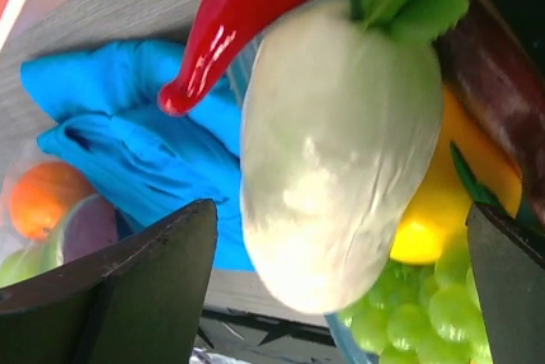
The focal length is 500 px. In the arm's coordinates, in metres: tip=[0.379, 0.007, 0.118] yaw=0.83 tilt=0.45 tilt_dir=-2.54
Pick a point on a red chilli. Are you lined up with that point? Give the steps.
Red chilli: at (247, 0)
Going straight down, the gripper lands at: (339, 212)
Error right in the picture ≈ -0.024 m
Error up in the picture ≈ 0.062 m
Picture right, in the arm's axes = (cos(yaw), sin(yaw)) = (cos(0.83), sin(0.83)) = (0.675, 0.738)
Picture up, in the arm's axes = (-sin(yaw), cos(yaw)) = (-0.738, 0.675)
Move = error right × picture right + error up × picture up = -0.024 × (0.675, 0.738) + 0.062 × (-0.738, 0.675) = (-0.062, 0.024) m
New position = tip + move = (0.379, 0.007) + (-0.062, 0.024) = (0.317, 0.031) m
Distance to move = √((-0.062)² + 0.024²) = 0.066 m
Lined up (within 0.02 m)? 0.066 ≥ 0.02, so no
